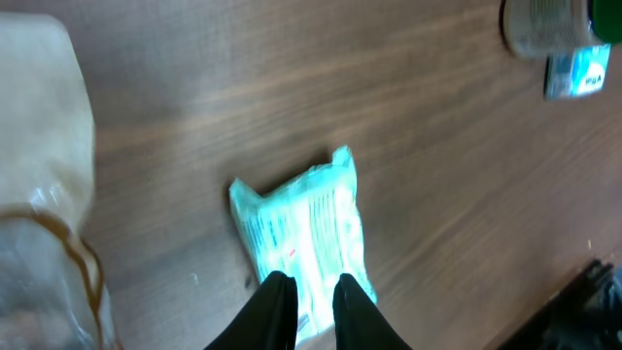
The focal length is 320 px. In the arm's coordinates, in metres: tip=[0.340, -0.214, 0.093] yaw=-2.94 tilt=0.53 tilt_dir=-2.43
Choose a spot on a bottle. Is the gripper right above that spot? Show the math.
Bottle: pixel (549, 25)
Spot straight below the gripper: (241, 212)
Offset right in the picture ~ 0.227 m
Offset up in the picture ~ 0.115 m
Picture right, in the arm's axes = (cos(yaw), sin(yaw)) = (cos(-2.94), sin(-2.94)) = (-0.980, -0.200)
Picture up, in the arm's axes = (-sin(yaw), cos(yaw)) = (0.200, -0.980)
Move = offset right * picture right + offset up * picture up = 0.227 * (-0.980, -0.200) + 0.115 * (0.200, -0.980) = (-0.199, -0.158) m
New position = tip + move = (0.340, -0.214) + (-0.199, -0.158) = (0.141, -0.372) m
Length of the move = sqrt((-0.199)**2 + (-0.158)**2) = 0.254 m
Lined up (within 0.02 m)? 0.254 >= 0.02, so no
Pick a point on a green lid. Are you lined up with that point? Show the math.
Green lid: pixel (605, 19)
Spot straight below the gripper: (241, 212)
Offset right in the picture ~ 0.233 m
Offset up in the picture ~ 0.113 m
Picture right, in the arm's axes = (cos(yaw), sin(yaw)) = (cos(-2.94), sin(-2.94)) = (-0.980, -0.200)
Picture up, in the arm's axes = (-sin(yaw), cos(yaw)) = (0.200, -0.980)
Move = offset right * picture right + offset up * picture up = 0.233 * (-0.980, -0.200) + 0.113 * (0.200, -0.980) = (-0.206, -0.157) m
New position = tip + move = (0.340, -0.214) + (-0.206, -0.157) = (0.134, -0.371) m
Length of the move = sqrt((-0.206)**2 + (-0.157)**2) = 0.259 m
Lined up (within 0.02 m)? 0.259 >= 0.02, so no
